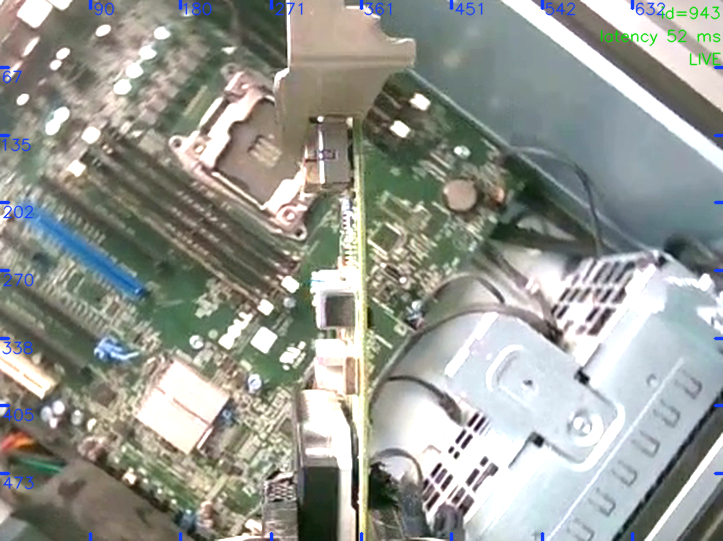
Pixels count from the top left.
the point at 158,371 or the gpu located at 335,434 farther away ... The point at 158,371
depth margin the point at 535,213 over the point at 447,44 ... 85mm
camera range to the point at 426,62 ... 385mm
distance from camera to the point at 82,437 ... 380mm
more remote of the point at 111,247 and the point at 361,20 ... The point at 111,247
